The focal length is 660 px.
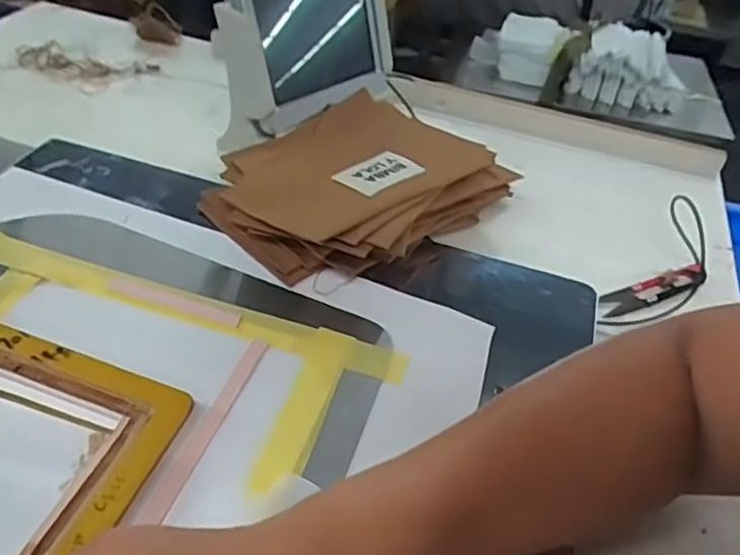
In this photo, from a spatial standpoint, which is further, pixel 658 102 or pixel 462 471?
pixel 658 102

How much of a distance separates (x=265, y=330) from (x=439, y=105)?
1.287ft

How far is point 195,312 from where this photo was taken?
0.415m

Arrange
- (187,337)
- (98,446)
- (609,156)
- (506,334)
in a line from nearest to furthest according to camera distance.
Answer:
(98,446) < (187,337) < (506,334) < (609,156)

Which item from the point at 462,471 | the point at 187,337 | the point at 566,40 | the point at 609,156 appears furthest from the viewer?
the point at 566,40

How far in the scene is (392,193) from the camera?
1.520ft

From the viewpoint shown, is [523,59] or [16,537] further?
[523,59]

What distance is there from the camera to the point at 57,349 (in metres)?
0.356

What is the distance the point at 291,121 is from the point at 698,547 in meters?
0.417

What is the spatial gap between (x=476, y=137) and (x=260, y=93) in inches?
10.15

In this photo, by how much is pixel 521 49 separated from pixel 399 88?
1065 millimetres

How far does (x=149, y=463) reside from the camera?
1.047 feet

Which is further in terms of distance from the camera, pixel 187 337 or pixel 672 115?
pixel 672 115

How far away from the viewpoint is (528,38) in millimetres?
1601

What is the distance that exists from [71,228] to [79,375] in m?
0.165

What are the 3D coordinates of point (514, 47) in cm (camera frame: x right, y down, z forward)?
(35.5, -56.7, 162.1)

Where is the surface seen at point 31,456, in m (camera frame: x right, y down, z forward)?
(-0.173, 0.091, 0.336)

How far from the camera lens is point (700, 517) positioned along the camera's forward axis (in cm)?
35.9

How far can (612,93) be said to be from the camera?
1589 mm

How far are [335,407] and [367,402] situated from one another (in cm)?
2.0

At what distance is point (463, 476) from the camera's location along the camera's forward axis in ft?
0.917

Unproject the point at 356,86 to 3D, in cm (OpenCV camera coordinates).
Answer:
(-1.2, -17.2, 59.4)

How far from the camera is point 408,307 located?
441 mm
